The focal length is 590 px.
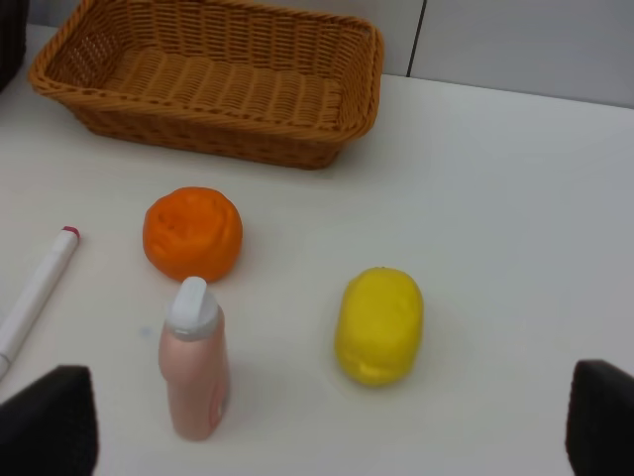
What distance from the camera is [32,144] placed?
552 millimetres

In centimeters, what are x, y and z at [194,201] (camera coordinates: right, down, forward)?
(-9.0, -3.0, 44.0)

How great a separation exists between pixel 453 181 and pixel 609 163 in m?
0.168

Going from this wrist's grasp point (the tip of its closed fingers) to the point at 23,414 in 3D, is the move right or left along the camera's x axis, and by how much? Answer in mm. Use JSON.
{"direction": "left", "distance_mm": 51}

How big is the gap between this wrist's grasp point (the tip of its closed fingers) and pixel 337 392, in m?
0.300

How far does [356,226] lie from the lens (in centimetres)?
51.7

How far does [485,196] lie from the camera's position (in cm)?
55.5

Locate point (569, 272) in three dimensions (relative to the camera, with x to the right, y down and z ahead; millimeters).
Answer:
(210, 25, 501)

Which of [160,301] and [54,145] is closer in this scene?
[160,301]

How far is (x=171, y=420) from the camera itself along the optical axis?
1.275ft

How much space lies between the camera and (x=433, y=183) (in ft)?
1.844

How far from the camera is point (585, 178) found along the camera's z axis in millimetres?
583

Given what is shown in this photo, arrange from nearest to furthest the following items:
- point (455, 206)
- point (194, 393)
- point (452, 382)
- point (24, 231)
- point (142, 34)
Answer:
point (194, 393)
point (452, 382)
point (24, 231)
point (455, 206)
point (142, 34)

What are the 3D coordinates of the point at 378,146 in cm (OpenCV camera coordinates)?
(6.2, -9.5, 59.3)

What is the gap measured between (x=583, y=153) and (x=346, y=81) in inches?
9.91

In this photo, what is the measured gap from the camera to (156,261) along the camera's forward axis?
43.6 cm

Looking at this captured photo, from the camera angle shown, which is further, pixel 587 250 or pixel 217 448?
pixel 587 250

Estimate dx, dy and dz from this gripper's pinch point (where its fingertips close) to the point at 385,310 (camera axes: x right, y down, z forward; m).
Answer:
(0.040, 0.014, 0.267)

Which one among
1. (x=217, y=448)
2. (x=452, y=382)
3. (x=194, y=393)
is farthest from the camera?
(x=452, y=382)

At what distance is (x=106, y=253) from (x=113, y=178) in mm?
86

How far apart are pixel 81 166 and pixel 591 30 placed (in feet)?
1.696

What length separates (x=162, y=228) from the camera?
0.427 m

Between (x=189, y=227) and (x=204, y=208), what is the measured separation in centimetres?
1.9

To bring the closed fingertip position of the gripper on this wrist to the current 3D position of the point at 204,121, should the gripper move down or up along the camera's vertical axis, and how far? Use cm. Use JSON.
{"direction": "up", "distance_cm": 12.9}

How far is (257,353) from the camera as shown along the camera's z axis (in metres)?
0.427

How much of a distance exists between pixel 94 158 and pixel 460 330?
354 mm
